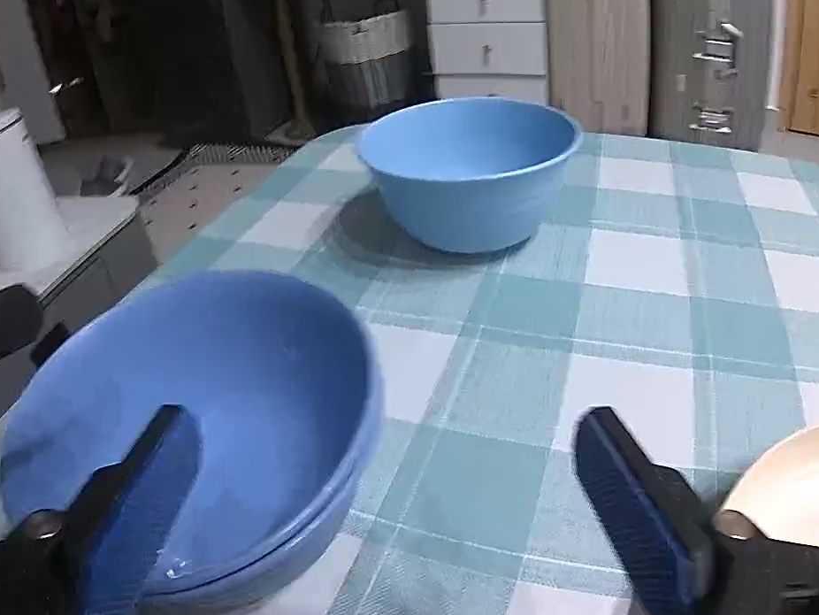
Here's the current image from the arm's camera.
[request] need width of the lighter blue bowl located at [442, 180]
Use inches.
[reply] Just about 4.8 in.
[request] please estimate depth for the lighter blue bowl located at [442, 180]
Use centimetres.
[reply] Approximately 32.1 cm.
